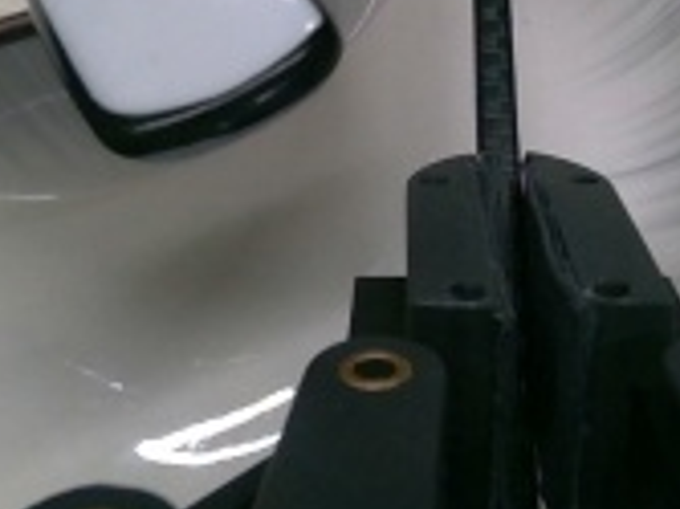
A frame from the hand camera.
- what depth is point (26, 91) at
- roughly 3.5 in
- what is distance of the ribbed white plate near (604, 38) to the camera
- roughly 5.6 in
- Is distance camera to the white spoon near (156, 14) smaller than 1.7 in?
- nope
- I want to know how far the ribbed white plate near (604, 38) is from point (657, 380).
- roughly 3.4 in
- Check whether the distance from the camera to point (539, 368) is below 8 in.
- yep
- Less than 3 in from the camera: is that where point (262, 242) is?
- nope
